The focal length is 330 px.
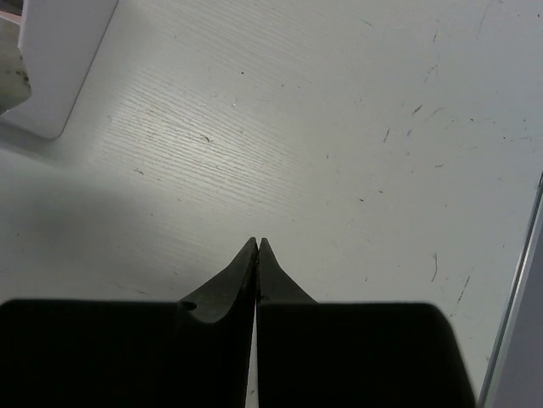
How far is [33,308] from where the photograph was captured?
1.32 inches

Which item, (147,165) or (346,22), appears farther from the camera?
(346,22)

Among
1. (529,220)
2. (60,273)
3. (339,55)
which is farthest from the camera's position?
(529,220)

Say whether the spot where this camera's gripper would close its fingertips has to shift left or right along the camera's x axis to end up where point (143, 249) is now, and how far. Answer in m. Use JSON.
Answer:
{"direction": "left", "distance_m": 0.099}

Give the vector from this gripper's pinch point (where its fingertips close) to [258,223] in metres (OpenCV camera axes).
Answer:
(-0.005, -0.004, 0.143)

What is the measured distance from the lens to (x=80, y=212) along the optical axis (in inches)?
10.34

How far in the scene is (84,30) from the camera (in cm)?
23.9

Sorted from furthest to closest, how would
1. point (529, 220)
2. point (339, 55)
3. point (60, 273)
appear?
1. point (529, 220)
2. point (339, 55)
3. point (60, 273)

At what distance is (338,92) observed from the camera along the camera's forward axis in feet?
1.02

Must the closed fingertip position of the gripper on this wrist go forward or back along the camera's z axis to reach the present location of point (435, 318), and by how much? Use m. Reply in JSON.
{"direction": "back", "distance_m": 0.116}

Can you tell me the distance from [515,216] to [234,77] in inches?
12.67

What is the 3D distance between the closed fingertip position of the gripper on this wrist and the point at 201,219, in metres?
0.14

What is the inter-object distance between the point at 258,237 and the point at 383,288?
0.426 feet

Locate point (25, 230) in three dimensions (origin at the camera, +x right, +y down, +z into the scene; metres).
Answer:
(-0.190, 0.017, 0.254)

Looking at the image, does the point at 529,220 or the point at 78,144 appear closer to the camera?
the point at 78,144

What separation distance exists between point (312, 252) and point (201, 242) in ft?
0.33

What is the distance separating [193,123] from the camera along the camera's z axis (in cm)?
28.4

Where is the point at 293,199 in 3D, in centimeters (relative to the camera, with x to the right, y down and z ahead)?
(1.9, -0.9, 29.9)

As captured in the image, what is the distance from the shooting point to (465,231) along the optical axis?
0.34 m

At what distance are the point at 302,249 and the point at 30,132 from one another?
0.754 ft

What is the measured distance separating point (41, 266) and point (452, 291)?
0.37 m

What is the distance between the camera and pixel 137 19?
277 millimetres

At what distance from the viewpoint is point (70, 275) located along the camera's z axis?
10.22 inches

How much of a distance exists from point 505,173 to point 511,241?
0.07 meters

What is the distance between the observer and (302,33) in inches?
12.09

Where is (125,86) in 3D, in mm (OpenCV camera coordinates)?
(-121, -102, 273)

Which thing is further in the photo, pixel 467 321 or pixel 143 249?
pixel 467 321
